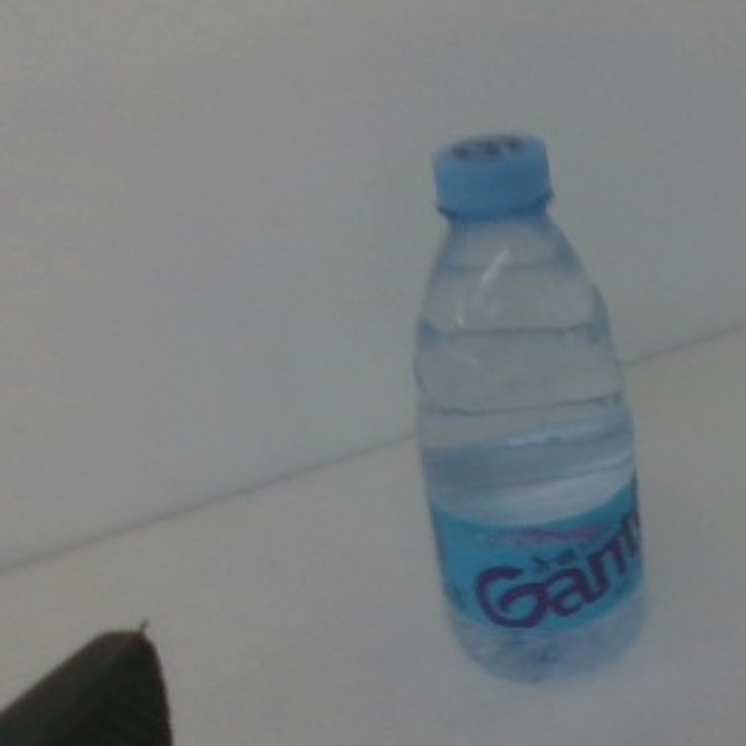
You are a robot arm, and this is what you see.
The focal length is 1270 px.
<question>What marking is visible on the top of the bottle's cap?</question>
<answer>Dark printed marking</answer>
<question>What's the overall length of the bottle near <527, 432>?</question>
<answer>16.7 centimeters</answer>
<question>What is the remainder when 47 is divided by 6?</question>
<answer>Five</answer>
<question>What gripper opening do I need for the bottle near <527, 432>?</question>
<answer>6.2 centimeters</answer>
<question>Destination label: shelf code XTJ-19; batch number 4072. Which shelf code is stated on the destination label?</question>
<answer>XTJ-19</answer>
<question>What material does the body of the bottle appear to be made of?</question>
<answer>The body of the bottle appears to be made of clear plastic.</answer>
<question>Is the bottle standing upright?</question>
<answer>Yes, it is.</answer>
